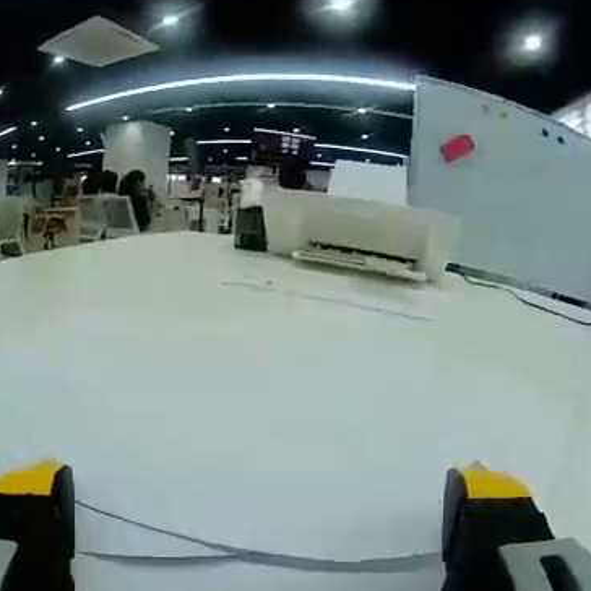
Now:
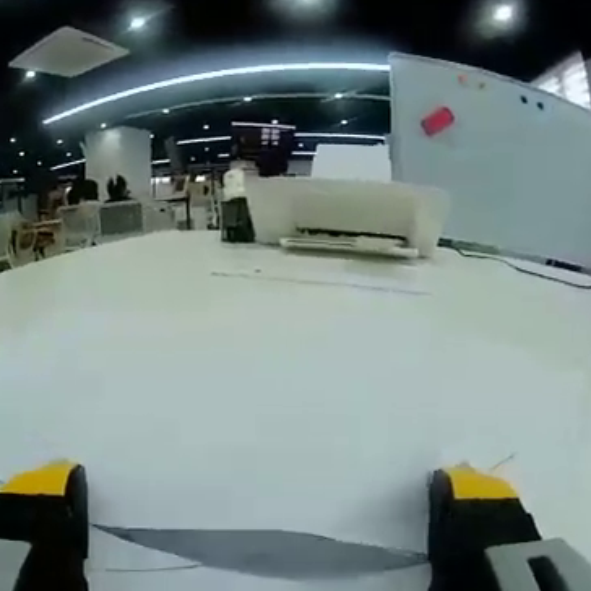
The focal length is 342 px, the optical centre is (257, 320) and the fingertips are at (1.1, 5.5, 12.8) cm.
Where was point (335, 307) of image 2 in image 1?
[341, 327]
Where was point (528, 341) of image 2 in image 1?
[525, 375]
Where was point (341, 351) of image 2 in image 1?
[345, 371]
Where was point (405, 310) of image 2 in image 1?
[408, 335]
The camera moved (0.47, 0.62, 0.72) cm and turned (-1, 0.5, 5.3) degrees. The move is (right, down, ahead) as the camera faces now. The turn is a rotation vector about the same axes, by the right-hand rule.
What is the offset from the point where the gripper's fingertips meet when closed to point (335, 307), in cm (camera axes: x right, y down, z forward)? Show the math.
In image 1: (341, 327)
Lens distortion: small
Corrected for the turn = (341, 327) rotated by (1, -0.5, -5.3) degrees = (338, 313)
Parallax in y = 313 - 307 = 6 px, too small to triangulate
Depth ≈ 31.7 cm
Right of the camera = (x - centre x) · depth / focal length = (335 - 257) · 31.7 / 342 = 7.2 cm
Down from the camera = (y - centre y) · depth / focal length = (307 - 320) · 31.7 / 342 = -1.2 cm
Offset = (right, down, depth) - fingertips = (7.2, -1.2, 31.7) - (1.1, 5.5, 12.8) = (6.1, -6.7, 18.9) cm
If I closed now, would that point be between the fingertips? no
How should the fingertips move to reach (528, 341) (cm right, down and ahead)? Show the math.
In image 1: (525, 375)
Lens distortion: too large to triangulate
Depth ≈ 23.6 cm
Right of the camera ≈ 24.3 cm
Down from the camera ≈ 1.9 cm
Offset = (right, down, depth) - fingertips = (24.3, 1.9, 23.6) - (1.1, 5.5, 12.8) = (23.2, -3.6, 10.8) cm
If I closed now, would that point be between the fingertips? no
